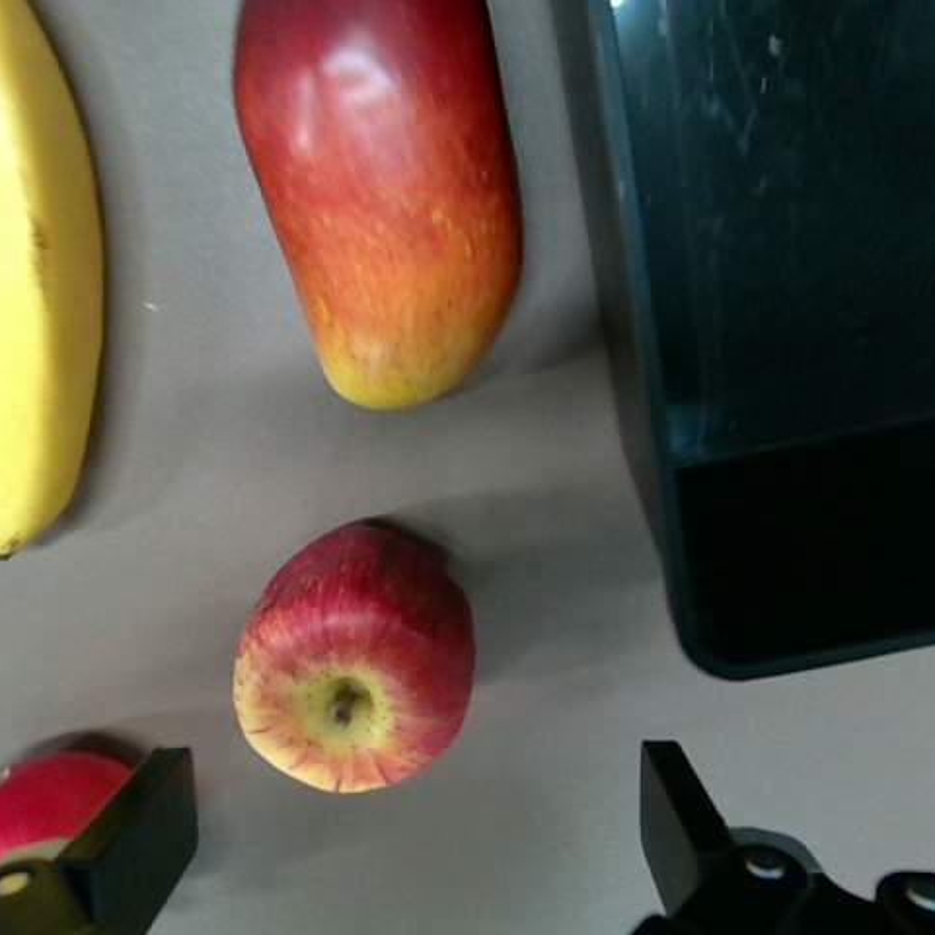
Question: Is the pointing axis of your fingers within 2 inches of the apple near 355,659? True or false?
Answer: true

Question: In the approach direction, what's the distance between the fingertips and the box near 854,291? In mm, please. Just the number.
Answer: 67

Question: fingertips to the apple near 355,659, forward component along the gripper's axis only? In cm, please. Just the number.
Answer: 3.1

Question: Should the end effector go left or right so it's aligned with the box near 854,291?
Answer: right

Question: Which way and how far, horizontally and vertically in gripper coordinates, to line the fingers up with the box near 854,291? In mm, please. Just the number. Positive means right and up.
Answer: 123, 111

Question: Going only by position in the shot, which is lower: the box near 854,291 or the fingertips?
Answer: the fingertips

